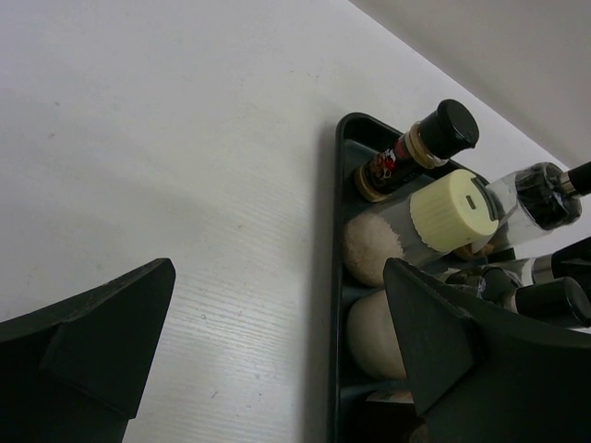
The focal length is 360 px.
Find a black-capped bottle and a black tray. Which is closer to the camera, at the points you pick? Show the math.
Black-capped bottle: at (448, 131), depth ≈ 25.6 cm
Black tray: at (362, 136), depth ≈ 35.5 cm
Compare the depths: 25.6 < 35.5
Closer: black-capped bottle
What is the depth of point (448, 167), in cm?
39.4
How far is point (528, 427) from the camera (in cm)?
6.3
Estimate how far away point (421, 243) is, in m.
0.238
